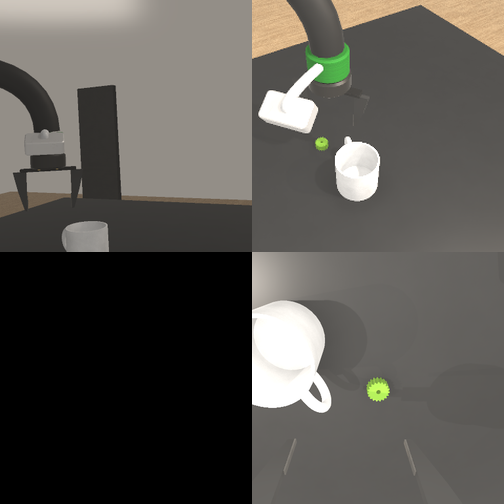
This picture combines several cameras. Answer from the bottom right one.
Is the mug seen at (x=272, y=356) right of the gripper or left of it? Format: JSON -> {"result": "left"}
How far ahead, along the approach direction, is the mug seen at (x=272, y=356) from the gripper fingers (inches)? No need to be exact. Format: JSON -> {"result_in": 4}
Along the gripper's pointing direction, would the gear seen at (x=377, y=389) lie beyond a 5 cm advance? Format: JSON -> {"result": true}
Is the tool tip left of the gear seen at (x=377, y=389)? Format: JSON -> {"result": true}
